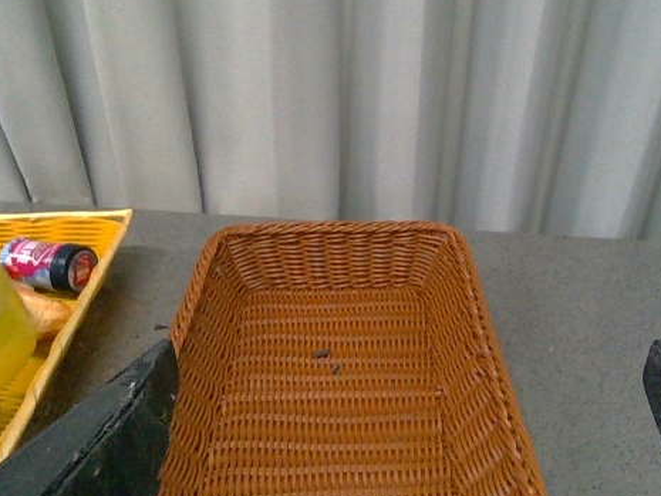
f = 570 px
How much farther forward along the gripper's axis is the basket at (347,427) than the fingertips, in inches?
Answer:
8.2 inches
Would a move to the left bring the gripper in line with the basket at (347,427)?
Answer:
Yes
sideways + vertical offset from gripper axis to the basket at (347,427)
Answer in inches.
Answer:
0.5 inches left, then 10.3 inches down
